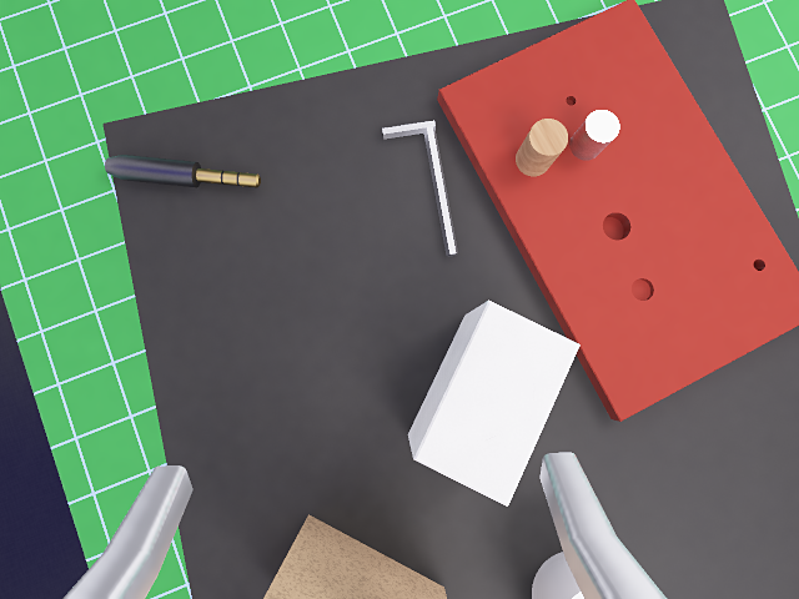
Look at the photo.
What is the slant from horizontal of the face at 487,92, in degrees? 0 deg
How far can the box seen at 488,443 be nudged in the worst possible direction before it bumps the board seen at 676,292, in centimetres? 1.7 centimeters
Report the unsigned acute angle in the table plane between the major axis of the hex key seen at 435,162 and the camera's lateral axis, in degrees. 80 deg
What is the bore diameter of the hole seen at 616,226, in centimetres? 1.3 centimeters
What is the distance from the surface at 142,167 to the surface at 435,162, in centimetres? 13.7 centimeters
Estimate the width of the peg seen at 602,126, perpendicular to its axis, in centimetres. 1.5 centimeters
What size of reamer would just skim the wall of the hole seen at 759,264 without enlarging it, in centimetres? 0.6 centimeters
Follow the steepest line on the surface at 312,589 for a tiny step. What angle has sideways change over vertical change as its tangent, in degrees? 0 deg
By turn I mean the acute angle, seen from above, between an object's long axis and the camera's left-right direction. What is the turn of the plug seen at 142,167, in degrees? 6 deg
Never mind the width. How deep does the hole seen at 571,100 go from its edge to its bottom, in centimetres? 0.3 centimeters
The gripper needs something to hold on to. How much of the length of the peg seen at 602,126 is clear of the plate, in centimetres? 2.0 centimeters
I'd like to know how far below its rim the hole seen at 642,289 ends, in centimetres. 0.3 centimeters
